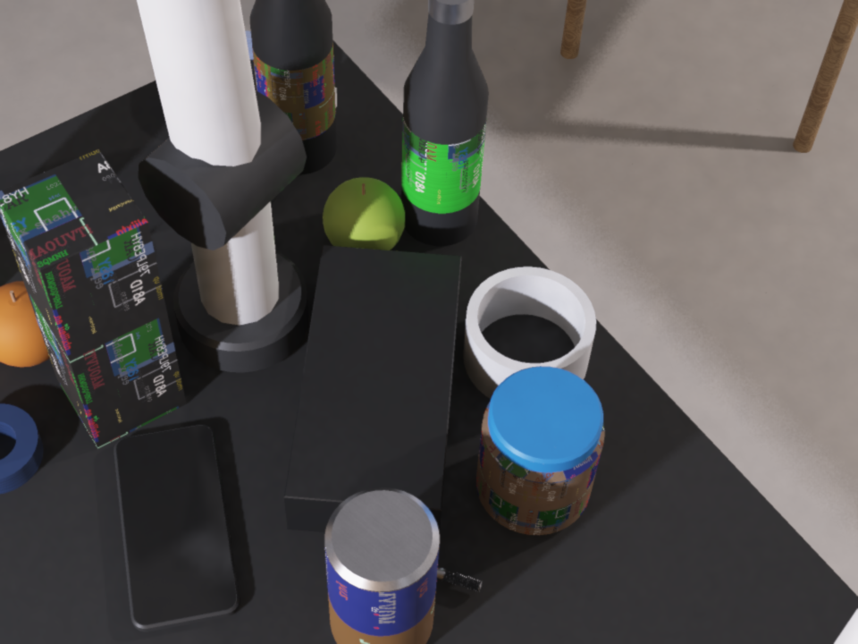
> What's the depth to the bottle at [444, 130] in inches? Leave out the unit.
38.5
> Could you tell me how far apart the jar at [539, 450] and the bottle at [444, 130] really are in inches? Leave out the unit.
9.7
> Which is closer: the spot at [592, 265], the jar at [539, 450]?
jar at [539, 450]
